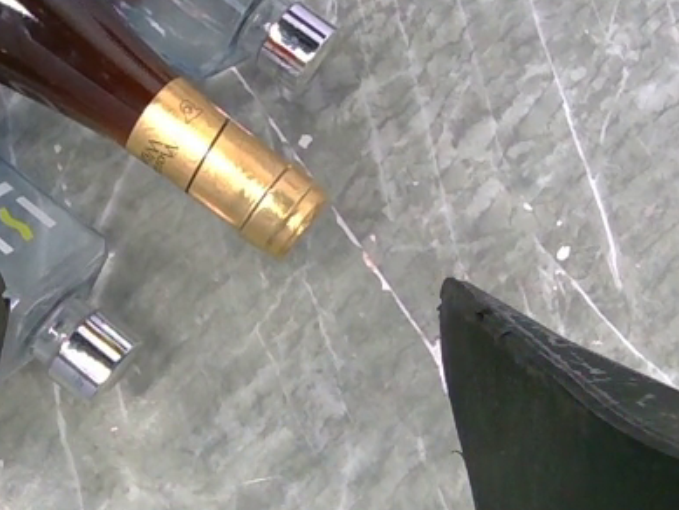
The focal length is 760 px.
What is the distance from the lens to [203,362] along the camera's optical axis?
1.199 ft

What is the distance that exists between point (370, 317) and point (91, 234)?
14.7cm

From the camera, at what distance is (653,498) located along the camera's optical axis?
78 millimetres

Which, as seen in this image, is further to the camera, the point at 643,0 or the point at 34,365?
the point at 643,0

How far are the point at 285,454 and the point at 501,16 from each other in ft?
0.844

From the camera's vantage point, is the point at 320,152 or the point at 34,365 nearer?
the point at 34,365

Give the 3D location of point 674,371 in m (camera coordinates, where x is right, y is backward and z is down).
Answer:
(0.162, -0.394, 0.056)

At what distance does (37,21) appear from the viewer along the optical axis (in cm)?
22.6

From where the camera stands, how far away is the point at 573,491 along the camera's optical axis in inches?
3.73

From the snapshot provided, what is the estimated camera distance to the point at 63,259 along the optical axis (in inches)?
10.96

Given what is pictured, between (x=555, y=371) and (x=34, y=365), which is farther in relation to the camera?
(x=34, y=365)

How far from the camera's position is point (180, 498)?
354mm

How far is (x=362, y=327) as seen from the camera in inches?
14.89

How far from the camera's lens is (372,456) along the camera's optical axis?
36.9 centimetres

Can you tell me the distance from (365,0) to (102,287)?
20.8cm

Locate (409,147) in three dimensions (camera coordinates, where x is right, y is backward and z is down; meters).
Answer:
(0.035, -0.396, -0.056)

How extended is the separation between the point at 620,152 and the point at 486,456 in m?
0.321
